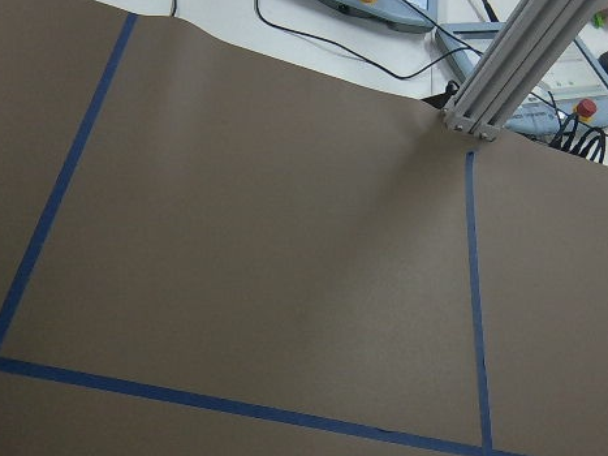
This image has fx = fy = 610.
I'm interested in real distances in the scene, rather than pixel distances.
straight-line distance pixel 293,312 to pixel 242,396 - 0.09 metres
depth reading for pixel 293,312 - 0.53 metres
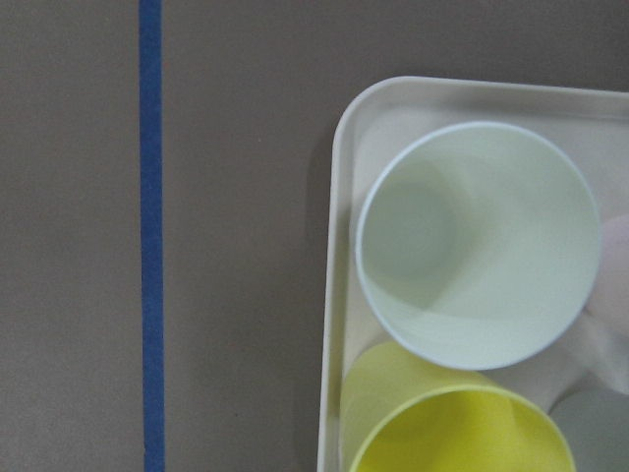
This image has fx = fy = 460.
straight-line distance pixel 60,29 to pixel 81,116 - 0.04 metres
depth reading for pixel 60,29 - 0.21 metres
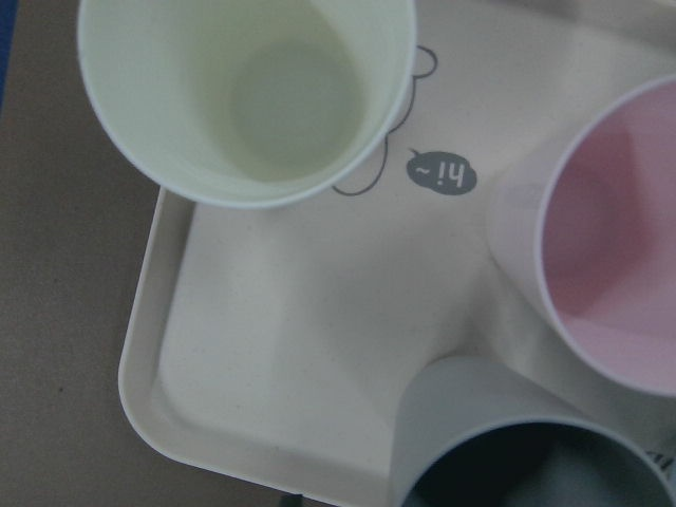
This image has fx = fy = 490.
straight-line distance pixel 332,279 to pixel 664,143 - 0.12 metres
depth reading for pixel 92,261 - 0.21 metres
